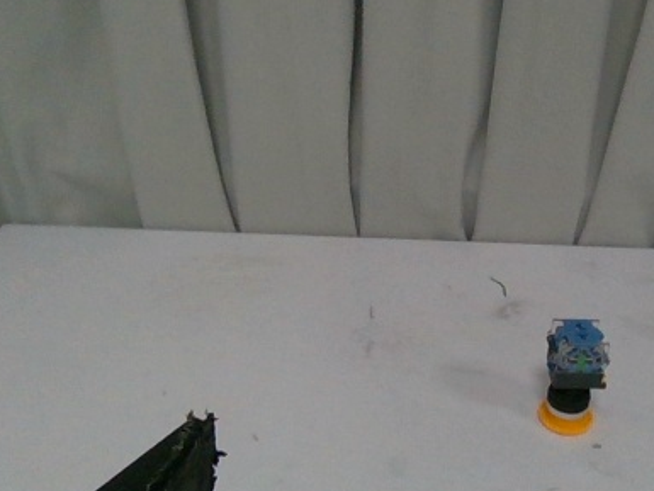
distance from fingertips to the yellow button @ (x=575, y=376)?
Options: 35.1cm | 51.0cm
35.1cm

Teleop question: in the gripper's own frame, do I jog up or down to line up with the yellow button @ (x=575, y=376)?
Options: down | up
down

